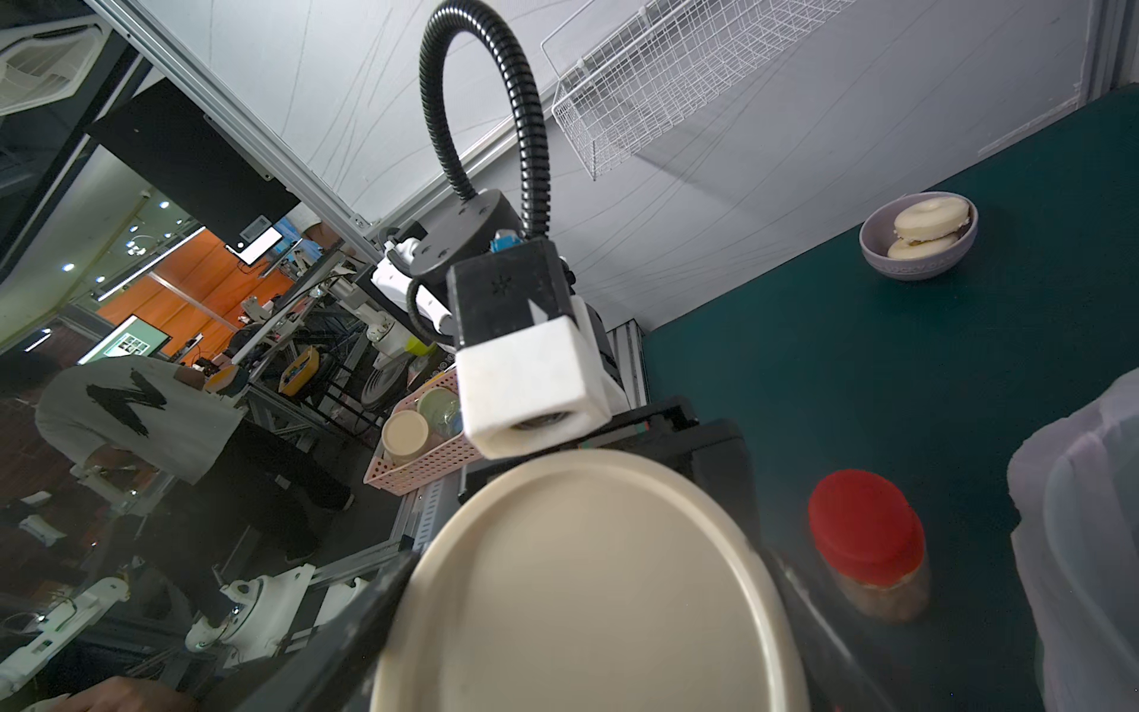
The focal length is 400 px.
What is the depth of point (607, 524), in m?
0.098
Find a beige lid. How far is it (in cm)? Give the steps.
Pixel: (591, 594)
Edges: (410, 581), (772, 581)
Apparent size = 772 - 410 = 362 px
Actual size ≈ 7.9 cm
Depth = focal length × actual size / apparent size = 400 × 7.9 / 362 = 8.7 cm
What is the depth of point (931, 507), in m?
0.380
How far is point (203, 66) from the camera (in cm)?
55.3
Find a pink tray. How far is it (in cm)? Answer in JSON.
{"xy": [445, 458], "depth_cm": 80.5}
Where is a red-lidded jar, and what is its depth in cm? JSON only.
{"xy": [868, 532], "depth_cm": 28.5}
